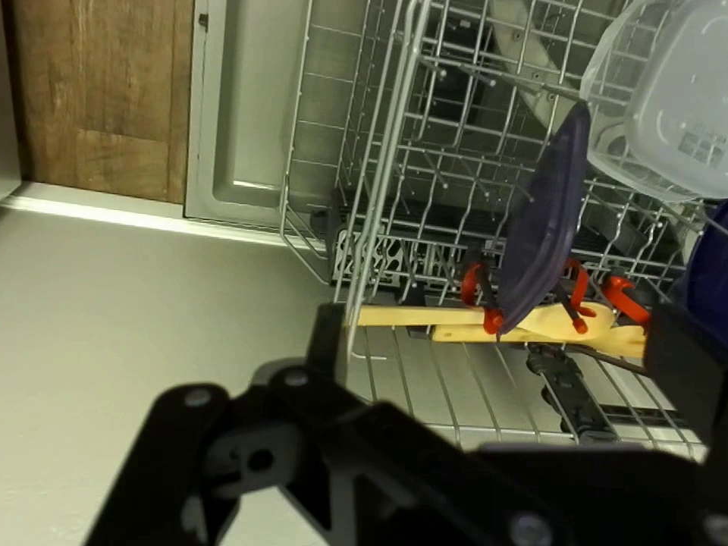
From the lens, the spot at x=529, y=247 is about 43 centimetres away.
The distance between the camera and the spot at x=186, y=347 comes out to 72 centimetres.
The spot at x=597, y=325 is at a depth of 54 centimetres.
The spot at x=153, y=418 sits 10 centimetres from the camera.
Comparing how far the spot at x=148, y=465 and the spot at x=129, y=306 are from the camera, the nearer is the spot at x=148, y=465.
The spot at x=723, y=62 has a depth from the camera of 40 centimetres.
